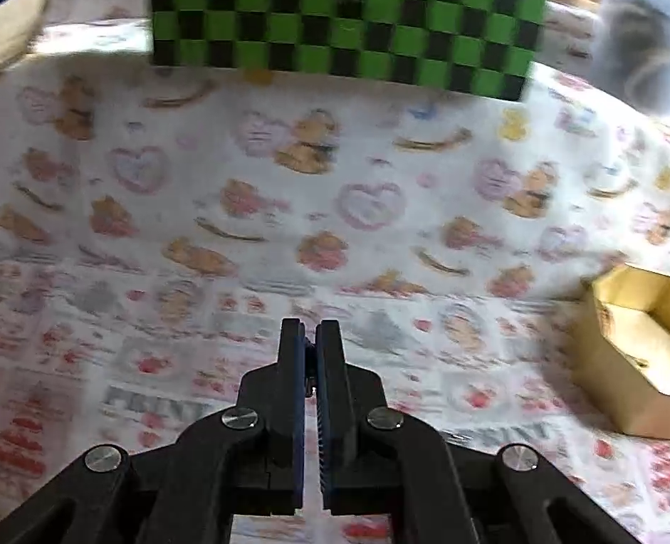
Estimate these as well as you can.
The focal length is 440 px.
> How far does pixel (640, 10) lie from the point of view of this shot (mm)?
Approx. 183 mm.
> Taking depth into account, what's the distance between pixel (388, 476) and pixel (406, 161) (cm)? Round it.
Approx. 18 cm.
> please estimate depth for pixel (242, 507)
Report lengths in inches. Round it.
Approx. 3 in.
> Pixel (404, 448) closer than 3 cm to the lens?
Nope.
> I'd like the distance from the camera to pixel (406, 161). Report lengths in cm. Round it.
Approx. 22 cm.
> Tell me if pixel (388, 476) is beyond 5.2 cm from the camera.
Yep.
